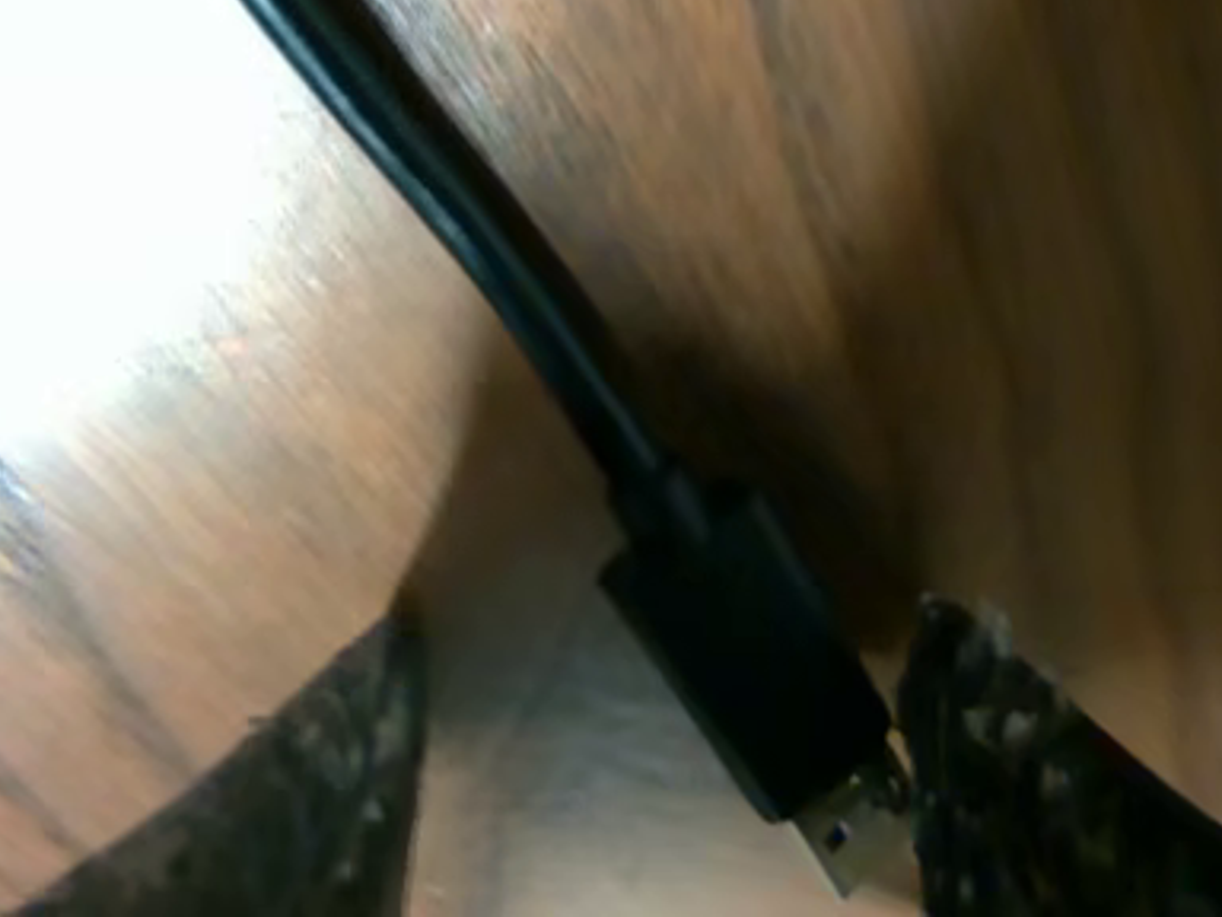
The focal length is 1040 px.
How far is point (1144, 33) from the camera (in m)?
0.075
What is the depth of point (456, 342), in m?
0.082
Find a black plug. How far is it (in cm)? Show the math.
Position in the image: (708, 581)
Edge pixels: (696, 718), (833, 625)
Size in the image = √((833 - 696)² + (718 - 625)²) = 166 px
Physical size ≈ 1.4 cm
Distance = focal length × physical size / size in the image = 1040 × 1.4 / 166 = 8.8 cm
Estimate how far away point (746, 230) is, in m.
0.080
